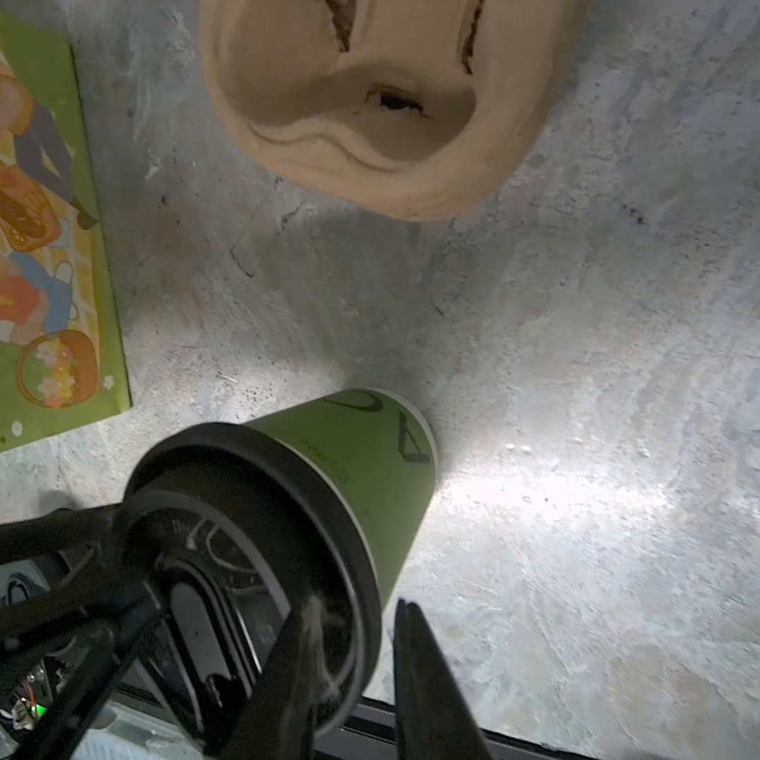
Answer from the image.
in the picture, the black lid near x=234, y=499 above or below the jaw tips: above
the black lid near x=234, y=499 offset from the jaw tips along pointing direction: 0.03 m
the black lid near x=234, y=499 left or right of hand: left
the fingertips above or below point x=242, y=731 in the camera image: above
